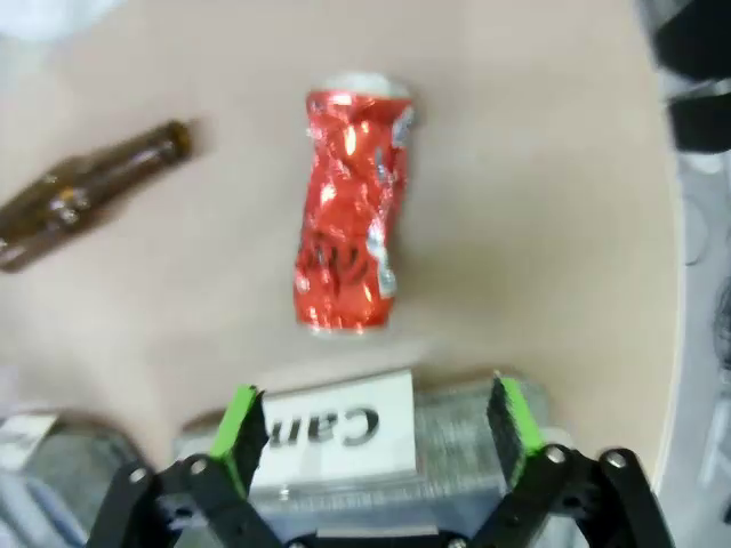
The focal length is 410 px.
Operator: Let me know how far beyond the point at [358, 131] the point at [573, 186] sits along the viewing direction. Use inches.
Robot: 1.4
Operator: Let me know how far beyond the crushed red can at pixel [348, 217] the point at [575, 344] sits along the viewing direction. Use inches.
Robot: 1.6
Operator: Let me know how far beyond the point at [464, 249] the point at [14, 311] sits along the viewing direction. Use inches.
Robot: 2.2
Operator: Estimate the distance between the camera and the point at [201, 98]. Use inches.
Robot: 9.1
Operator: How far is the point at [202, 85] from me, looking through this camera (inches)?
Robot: 9.0
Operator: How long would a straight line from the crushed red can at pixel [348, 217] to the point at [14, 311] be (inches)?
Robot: 13.6
